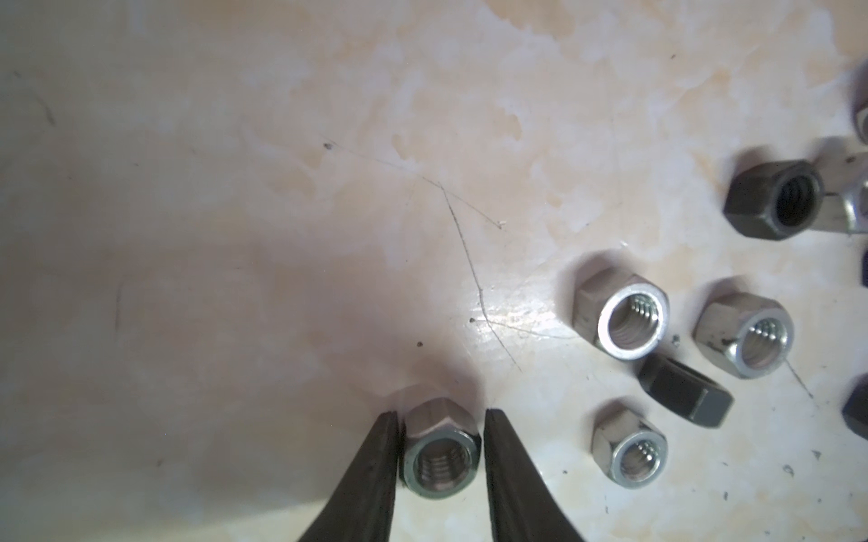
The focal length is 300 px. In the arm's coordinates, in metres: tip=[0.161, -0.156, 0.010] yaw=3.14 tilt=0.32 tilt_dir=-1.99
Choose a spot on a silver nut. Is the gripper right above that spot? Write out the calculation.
Silver nut: pixel (439, 458)
Spot straight below the gripper: (435, 433)
Gap right in the picture ≈ 0.002 m
Gap up in the picture ≈ -0.010 m
Picture right, in the arm's axes = (cos(yaw), sin(yaw)) = (cos(3.14), sin(3.14)) = (-1.000, 0.002)
Picture up, in the arm's axes = (-sin(yaw), cos(yaw)) = (-0.002, -1.000)
Move = gap right × picture right + gap up × picture up = 0.002 × (-1.000, 0.002) + (-0.010) × (-0.002, -1.000) = (-0.002, 0.010) m
Goal = tip + move = (0.161, -0.156) + (-0.002, 0.010) = (0.159, -0.146) m
Distance to move = √((-0.002)² + 0.010²) = 0.010 m
Lined up (within 0.02 m)? 0.010 < 0.02, so yes
